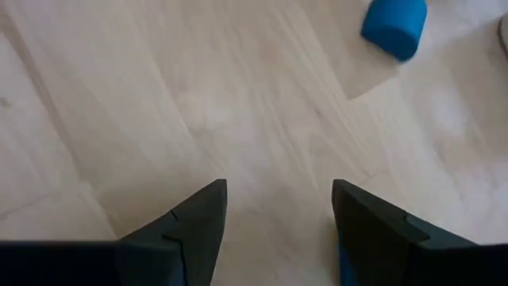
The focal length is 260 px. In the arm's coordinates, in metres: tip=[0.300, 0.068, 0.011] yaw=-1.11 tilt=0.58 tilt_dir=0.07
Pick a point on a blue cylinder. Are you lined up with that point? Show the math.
Blue cylinder: pixel (394, 22)
Spot straight below the gripper: (265, 188)
Error right in the image: about 0.078 m
Error up in the image: about 0.099 m
Image right, in the arm's axes = (cos(yaw), sin(yaw)) = (cos(-1.11), sin(-1.11)) = (0.445, -0.896)
Image up, in the arm's axes = (-sin(yaw), cos(yaw)) = (0.896, 0.445)
Move = error right * image right + error up * image up = 0.078 * (0.445, -0.896) + 0.099 * (0.896, 0.445) = (0.123, -0.026) m
Goal = tip + move = (0.300, 0.068) + (0.123, -0.026) = (0.423, 0.042) m
Length of the move = sqrt(0.123^2 + (-0.026)^2) = 0.126 m
Lined up (within 0.02 m)? 0.126 >= 0.02, so no
